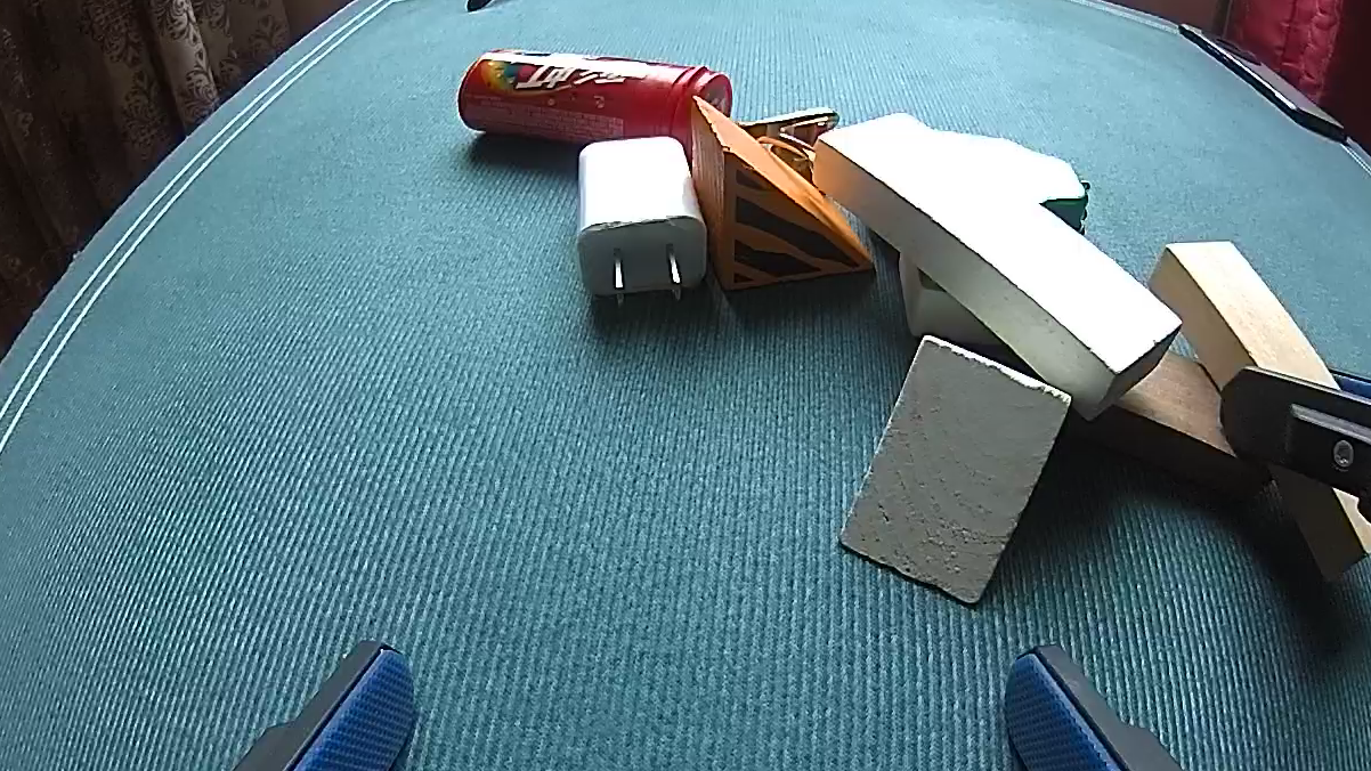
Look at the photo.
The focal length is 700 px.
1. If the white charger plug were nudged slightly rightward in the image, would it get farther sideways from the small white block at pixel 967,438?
No
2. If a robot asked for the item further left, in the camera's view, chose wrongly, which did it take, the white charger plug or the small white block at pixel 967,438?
The small white block
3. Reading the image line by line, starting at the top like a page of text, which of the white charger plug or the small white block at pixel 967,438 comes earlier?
The white charger plug
